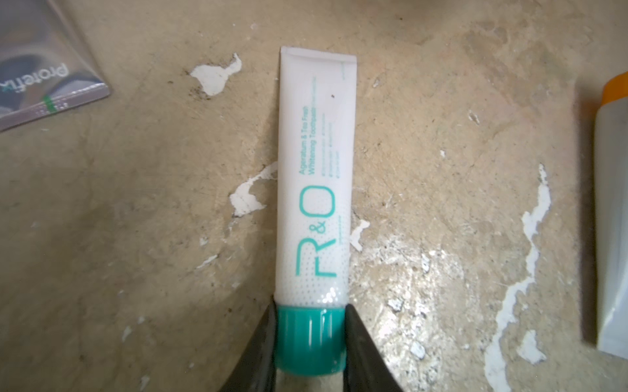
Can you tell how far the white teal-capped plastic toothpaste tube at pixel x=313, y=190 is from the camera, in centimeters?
9.2cm or so.
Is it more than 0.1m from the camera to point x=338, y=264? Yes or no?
No.
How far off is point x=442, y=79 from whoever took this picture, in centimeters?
15.5cm.
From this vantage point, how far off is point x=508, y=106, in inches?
Estimated at 6.2in.
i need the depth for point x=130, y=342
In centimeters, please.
The camera is 9.5cm from point x=130, y=342.
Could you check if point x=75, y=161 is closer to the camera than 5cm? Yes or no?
No.
